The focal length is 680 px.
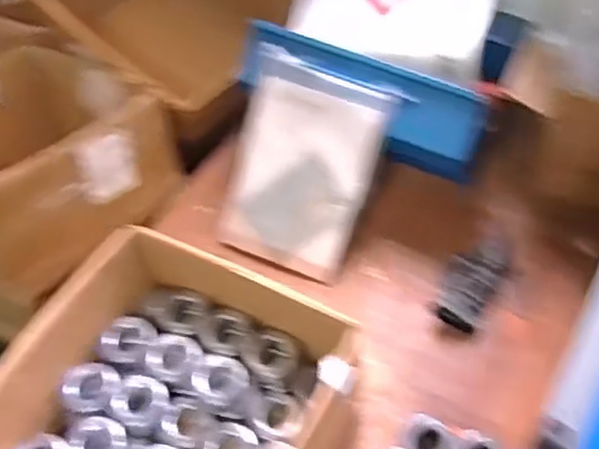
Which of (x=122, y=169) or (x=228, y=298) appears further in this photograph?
(x=122, y=169)

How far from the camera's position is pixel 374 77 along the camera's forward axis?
89.6 cm

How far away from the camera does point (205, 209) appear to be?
106.2 cm

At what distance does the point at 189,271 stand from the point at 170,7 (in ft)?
1.962

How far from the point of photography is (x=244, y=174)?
38.57 inches

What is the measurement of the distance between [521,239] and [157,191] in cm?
53.2

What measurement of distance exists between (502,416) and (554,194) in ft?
0.988

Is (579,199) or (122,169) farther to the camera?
(122,169)

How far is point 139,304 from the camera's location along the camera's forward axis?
88.6 cm

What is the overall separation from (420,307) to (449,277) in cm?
6.1

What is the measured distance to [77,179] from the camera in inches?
36.32

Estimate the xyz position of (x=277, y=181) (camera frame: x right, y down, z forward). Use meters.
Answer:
(-0.030, -0.060, 0.967)

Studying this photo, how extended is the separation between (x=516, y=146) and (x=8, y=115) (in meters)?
0.828

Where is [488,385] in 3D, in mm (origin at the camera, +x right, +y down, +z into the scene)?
(247, 210, 861)

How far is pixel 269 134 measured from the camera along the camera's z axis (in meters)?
0.963

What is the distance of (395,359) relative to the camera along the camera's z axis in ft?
2.973

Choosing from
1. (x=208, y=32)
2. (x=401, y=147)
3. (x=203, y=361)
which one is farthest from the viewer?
(x=208, y=32)

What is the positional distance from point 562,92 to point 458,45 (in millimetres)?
148

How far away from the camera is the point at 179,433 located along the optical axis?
806 millimetres

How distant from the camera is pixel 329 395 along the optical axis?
0.689 m

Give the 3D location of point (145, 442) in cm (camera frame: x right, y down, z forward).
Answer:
(-17.9, 25.6, 79.6)

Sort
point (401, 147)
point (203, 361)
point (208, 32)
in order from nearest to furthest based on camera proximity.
point (203, 361) < point (401, 147) < point (208, 32)

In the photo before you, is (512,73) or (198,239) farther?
(198,239)
